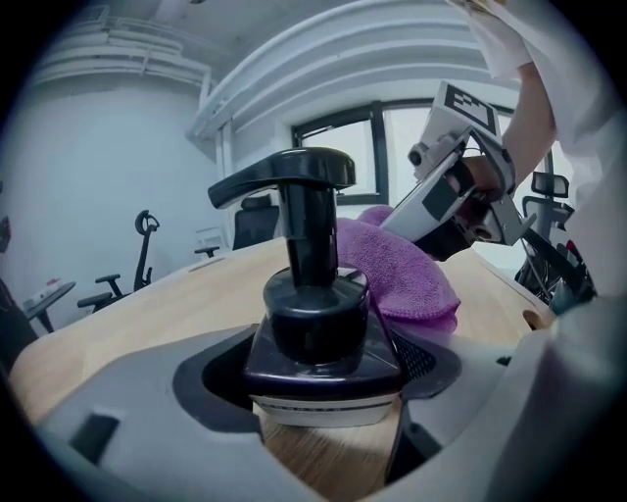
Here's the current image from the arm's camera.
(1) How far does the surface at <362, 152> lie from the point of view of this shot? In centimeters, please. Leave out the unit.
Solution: 121.8
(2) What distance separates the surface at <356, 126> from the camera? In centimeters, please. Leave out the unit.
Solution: 114.8
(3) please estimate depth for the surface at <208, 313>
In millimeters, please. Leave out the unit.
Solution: 168
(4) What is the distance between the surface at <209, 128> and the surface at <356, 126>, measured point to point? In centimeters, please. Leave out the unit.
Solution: 169.0
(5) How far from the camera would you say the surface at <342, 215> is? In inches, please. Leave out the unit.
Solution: 58.6
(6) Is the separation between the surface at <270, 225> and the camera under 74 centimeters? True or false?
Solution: false
